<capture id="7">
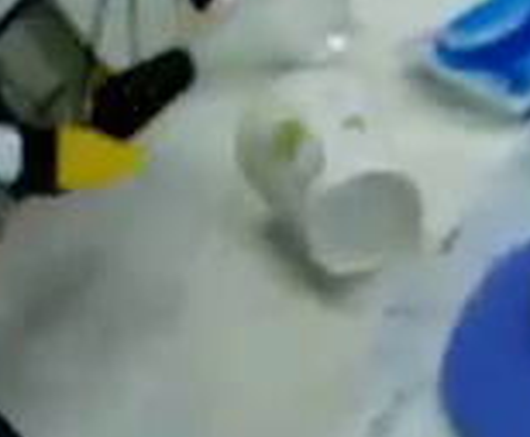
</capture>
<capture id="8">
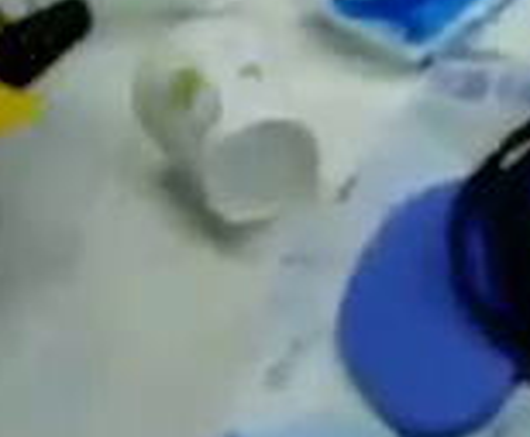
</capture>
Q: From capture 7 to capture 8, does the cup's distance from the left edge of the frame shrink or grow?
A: shrink
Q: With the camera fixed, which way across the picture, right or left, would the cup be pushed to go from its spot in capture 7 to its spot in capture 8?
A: left
